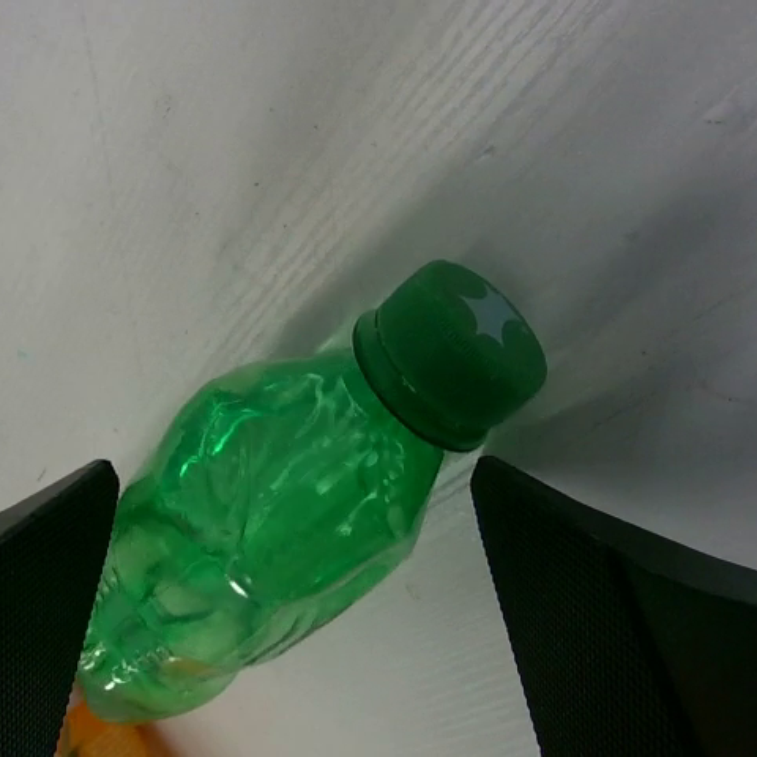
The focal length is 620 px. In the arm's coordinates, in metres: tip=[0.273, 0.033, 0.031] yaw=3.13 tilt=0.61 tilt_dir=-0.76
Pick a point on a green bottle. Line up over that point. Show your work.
Green bottle: at (273, 521)
Going straight down, the gripper lands at: (295, 462)
Gap right in the image ≈ 0.008 m (measured parallel to the ground, though from here the point appears left of the landing spot)
Gap up in the image ≈ 0.003 m
Image right, in the arm's axes = (cos(yaw), sin(yaw)) = (cos(3.13), sin(3.13)) = (-1.000, 0.012)
Image up, in the arm's axes = (-sin(yaw), cos(yaw)) = (-0.012, -1.000)
Move = gap right * image right + gap up * image up = 0.008 * (-1.000, 0.012) + 0.003 * (-0.012, -1.000) = (-0.008, -0.003) m
Goal = tip + move = (0.273, 0.033) + (-0.008, -0.003) = (0.265, 0.030) m
Distance to move = sqrt((-0.008)^2 + (-0.003)^2) = 0.009 m
Already lined up (within 0.02 m)? 0.009 < 0.02, so yes
